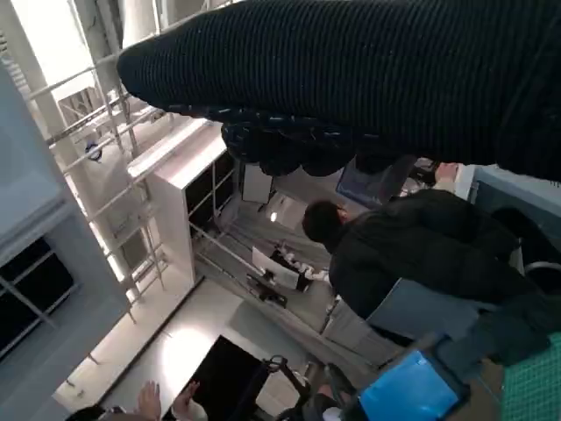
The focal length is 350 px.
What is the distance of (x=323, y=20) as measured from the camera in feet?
0.231

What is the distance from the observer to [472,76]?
60 millimetres

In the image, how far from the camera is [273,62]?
73 mm

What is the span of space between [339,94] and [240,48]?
24mm

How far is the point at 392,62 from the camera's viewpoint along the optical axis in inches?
2.56

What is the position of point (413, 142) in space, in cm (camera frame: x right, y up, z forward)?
(2.7, 1.3, 7.1)

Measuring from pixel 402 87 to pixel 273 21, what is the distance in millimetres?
30

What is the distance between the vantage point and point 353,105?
7.0 cm

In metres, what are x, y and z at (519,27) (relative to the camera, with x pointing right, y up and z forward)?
(0.038, 0.028, 0.055)

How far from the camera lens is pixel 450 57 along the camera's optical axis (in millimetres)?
61

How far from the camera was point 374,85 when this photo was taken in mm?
67

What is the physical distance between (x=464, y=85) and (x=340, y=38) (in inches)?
0.96

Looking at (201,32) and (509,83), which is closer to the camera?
(509,83)

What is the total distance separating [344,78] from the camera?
0.069 metres
